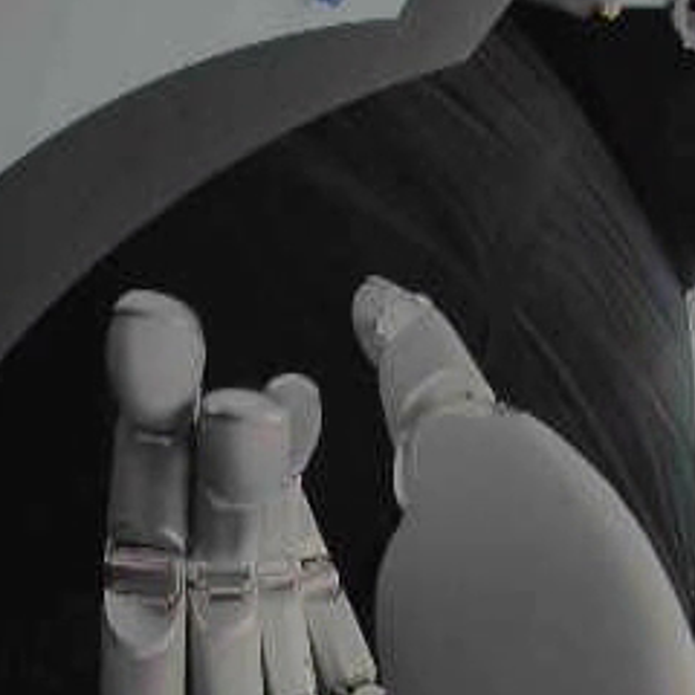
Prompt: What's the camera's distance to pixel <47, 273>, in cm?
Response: 22.6 cm

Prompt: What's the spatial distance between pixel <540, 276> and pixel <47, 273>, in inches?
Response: 52.1 in

